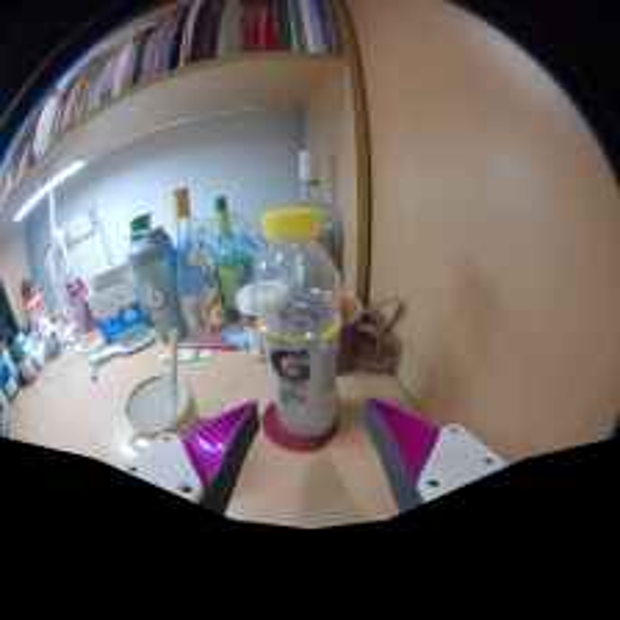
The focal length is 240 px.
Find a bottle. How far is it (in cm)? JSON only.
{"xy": [300, 333], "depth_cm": 17.3}
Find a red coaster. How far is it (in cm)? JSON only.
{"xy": [300, 444], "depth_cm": 25.1}
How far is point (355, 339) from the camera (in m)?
0.34
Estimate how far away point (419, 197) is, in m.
0.22
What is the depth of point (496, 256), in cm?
14.5
